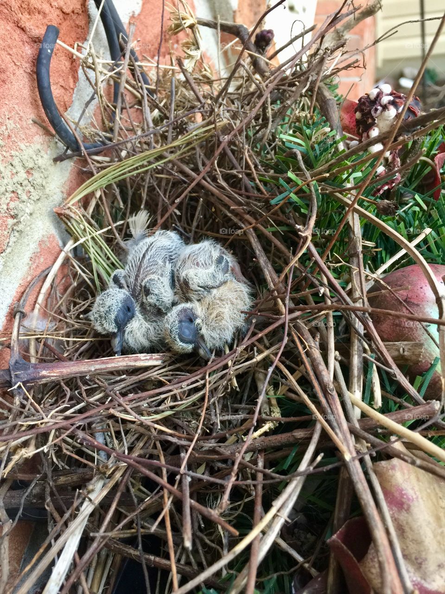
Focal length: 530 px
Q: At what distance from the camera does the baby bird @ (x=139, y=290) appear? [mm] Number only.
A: 337
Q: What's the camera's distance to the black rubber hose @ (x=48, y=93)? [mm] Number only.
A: 309
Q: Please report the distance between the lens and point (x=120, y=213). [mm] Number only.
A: 374
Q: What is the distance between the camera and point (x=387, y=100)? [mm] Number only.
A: 306
